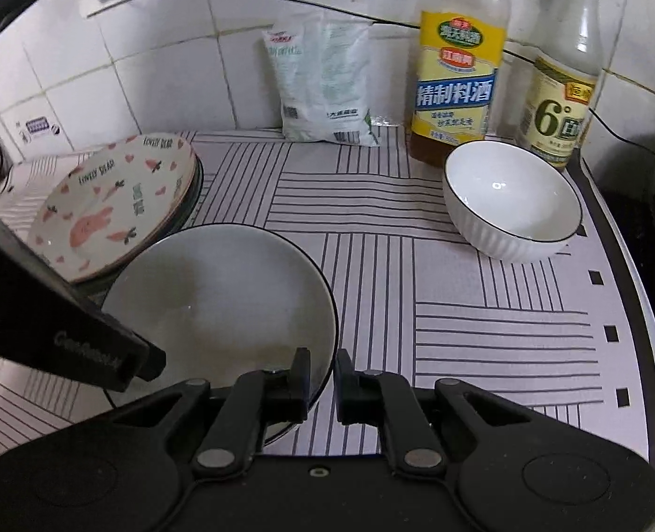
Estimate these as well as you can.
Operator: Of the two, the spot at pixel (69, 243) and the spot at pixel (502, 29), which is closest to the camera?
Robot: the spot at pixel (502, 29)
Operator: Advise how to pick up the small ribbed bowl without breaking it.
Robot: Grip the rim gently and lift slowly
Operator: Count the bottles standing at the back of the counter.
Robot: Two
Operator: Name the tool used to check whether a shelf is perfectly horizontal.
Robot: A spirit level
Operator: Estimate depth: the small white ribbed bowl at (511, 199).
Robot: ~27.7 centimetres
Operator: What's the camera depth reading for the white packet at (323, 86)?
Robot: ~29.9 centimetres
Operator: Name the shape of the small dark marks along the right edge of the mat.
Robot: Square
